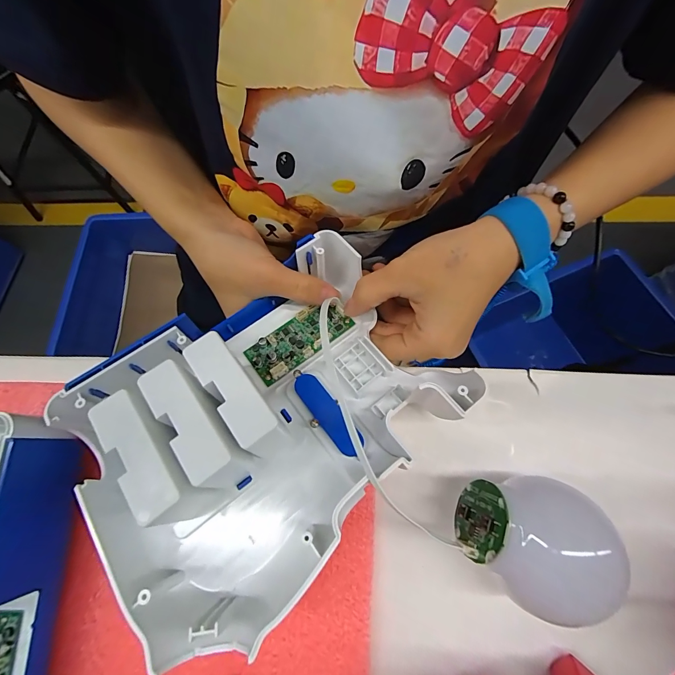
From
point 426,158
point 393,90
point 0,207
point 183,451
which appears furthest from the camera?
point 0,207

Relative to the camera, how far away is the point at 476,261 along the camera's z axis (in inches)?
7.16

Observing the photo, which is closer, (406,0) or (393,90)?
(406,0)

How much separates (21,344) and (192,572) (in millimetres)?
1331

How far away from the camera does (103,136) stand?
211mm

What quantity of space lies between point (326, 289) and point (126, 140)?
161 millimetres

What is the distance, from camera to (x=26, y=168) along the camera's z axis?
1076 millimetres

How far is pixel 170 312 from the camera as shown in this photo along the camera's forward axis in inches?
41.06

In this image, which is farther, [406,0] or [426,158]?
[426,158]

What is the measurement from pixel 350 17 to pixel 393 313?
15.7 cm

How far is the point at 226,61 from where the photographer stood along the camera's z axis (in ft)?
0.46

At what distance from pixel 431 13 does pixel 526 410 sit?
0.22m

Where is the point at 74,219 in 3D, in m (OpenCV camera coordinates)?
(-0.990, -0.443, 1.217)

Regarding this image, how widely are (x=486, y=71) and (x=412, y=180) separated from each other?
0.06 m

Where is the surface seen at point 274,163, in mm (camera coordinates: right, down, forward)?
(-36, -97, 185)

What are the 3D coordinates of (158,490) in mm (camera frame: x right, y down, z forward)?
(-73, 62, 135)

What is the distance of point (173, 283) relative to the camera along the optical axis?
106.1 centimetres

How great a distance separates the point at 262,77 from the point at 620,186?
0.20 metres

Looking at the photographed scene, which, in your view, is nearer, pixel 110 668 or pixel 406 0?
pixel 406 0

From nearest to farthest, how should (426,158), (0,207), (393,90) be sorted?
1. (393,90)
2. (426,158)
3. (0,207)

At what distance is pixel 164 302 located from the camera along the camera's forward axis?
1031mm

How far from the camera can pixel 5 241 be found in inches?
40.98

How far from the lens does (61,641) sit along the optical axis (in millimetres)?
172
